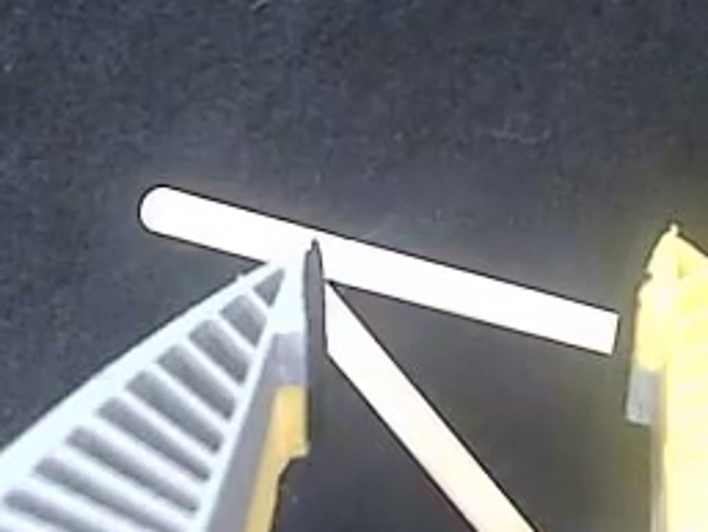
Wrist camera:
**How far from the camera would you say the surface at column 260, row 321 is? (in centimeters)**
approximately 12 cm

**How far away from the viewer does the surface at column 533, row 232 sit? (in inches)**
approximately 7 in

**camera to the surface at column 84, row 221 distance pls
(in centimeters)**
approximately 17 cm

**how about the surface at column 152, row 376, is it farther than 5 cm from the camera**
yes

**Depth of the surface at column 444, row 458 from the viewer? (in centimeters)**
approximately 17 cm

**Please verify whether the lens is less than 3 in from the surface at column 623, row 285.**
no

